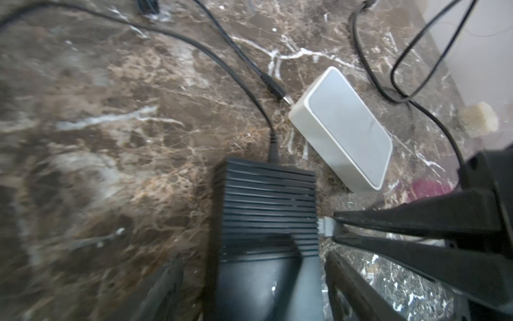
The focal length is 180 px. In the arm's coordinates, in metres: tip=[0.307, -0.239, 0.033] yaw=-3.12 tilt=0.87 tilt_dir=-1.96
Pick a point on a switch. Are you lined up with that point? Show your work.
Switch: pixel (266, 205)
Going straight down, the gripper lands at: (252, 264)
Gap right in the picture ≈ 0.008 m
Gap up in the picture ≈ 0.028 m
Picture right, in the arm's axes = (cos(yaw), sin(yaw)) = (cos(-3.12), sin(-3.12)) = (-1.000, -0.022)
Picture up, in the arm's axes = (-sin(yaw), cos(yaw)) = (0.022, -1.000)
Move = gap right · picture right + gap up · picture up = 0.008 · (-1.000, -0.022) + 0.028 · (0.022, -1.000) = (-0.007, -0.028) m
Target = tip + move = (0.307, -0.239) + (-0.007, -0.028) = (0.300, -0.267) m
Distance to move = √((-0.007)² + (-0.028)²) = 0.029 m
Lined up (within 0.02 m)? 0.029 ≥ 0.02, so no
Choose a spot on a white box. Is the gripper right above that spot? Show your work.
White box: pixel (344, 127)
Going straight down, the gripper lands at: (252, 264)
Gap right in the picture ≈ 0.090 m
Gap up in the picture ≈ 0.093 m
Picture right, in the arm's axes = (cos(yaw), sin(yaw)) = (cos(-3.12), sin(-3.12)) = (-1.000, -0.022)
Picture up, in the arm's axes = (-sin(yaw), cos(yaw)) = (0.022, -1.000)
Move = gap right · picture right + gap up · picture up = 0.090 · (-1.000, -0.022) + 0.093 · (0.022, -1.000) = (-0.088, -0.095) m
Target = tip + move = (0.307, -0.239) + (-0.088, -0.095) = (0.219, -0.334) m
Distance to move = √((-0.088)² + (-0.095)²) = 0.129 m
Lined up (within 0.02 m)? 0.129 ≥ 0.02, so no
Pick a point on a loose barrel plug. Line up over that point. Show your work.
Loose barrel plug: pixel (277, 91)
Going straight down, the gripper lands at: (252, 264)
Gap right in the picture ≈ 0.032 m
Gap up in the picture ≈ 0.119 m
Picture right, in the arm's axes = (cos(yaw), sin(yaw)) = (cos(-3.12), sin(-3.12)) = (-1.000, -0.022)
Picture up, in the arm's axes = (-sin(yaw), cos(yaw)) = (0.022, -1.000)
Move = gap right · picture right + gap up · picture up = 0.032 · (-1.000, -0.022) + 0.119 · (0.022, -1.000) = (-0.029, -0.120) m
Target = tip + move = (0.307, -0.239) + (-0.029, -0.120) = (0.278, -0.359) m
Distance to move = √((-0.029)² + (-0.120)²) = 0.123 m
Already lined up (within 0.02 m)? 0.123 ≥ 0.02, so no
